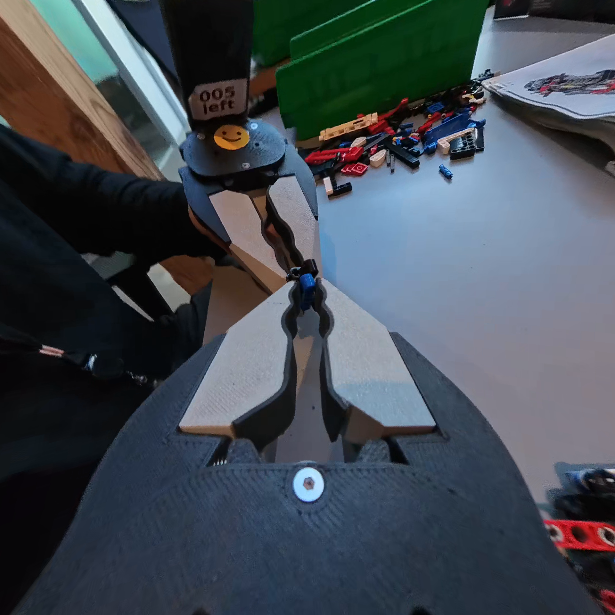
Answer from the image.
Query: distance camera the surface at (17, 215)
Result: roughly 0.249 m
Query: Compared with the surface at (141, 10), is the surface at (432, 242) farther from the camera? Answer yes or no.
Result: no
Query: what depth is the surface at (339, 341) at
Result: roughly 0.091 m
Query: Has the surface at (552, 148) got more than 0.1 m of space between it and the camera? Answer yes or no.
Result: yes
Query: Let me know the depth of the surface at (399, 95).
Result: roughly 0.391 m
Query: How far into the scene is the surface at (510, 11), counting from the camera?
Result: roughly 0.467 m
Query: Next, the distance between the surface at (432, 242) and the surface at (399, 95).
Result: roughly 0.311 m
